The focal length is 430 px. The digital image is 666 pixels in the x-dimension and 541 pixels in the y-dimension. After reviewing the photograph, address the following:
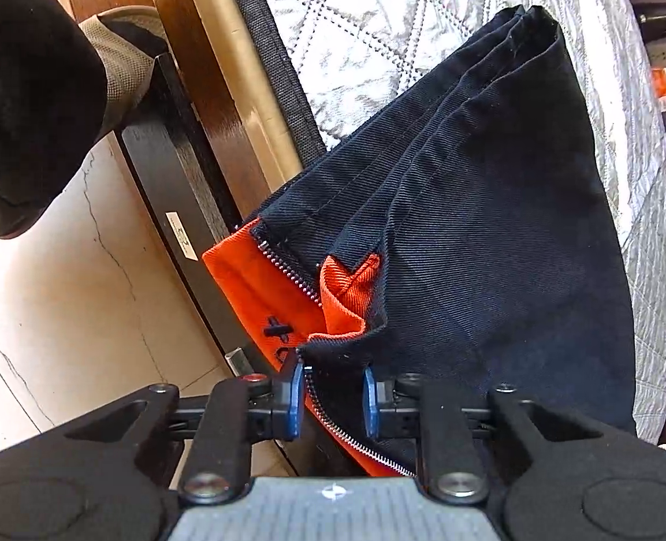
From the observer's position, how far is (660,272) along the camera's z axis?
0.50m

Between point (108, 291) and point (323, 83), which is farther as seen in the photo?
point (108, 291)

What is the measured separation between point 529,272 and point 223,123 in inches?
6.81

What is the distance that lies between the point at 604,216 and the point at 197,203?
10.99 inches

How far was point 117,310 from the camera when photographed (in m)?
0.48

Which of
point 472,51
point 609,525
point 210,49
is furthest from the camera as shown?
point 472,51

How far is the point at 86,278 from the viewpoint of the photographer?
0.45m

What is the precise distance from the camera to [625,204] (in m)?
0.36

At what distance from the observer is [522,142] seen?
0.20 metres

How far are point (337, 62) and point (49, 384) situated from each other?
495 millimetres

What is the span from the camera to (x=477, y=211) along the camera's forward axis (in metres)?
0.19

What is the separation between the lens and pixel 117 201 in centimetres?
46.4

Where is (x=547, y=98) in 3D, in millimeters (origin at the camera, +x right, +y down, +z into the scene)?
(114, -91, 196)

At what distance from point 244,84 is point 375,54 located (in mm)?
58

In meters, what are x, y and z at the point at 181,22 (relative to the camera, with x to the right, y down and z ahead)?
(-0.064, -0.104, 0.153)

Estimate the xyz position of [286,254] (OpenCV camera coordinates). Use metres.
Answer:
(-0.016, -0.006, 0.151)

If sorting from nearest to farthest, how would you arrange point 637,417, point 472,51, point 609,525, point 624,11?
point 609,525 → point 472,51 → point 624,11 → point 637,417

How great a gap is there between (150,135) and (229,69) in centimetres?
16.9

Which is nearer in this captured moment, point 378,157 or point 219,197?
point 378,157

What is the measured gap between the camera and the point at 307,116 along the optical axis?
5.78 inches

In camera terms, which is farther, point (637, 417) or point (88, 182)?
point (637, 417)

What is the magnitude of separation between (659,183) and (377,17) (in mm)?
549

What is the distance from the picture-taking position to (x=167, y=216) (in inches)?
12.84
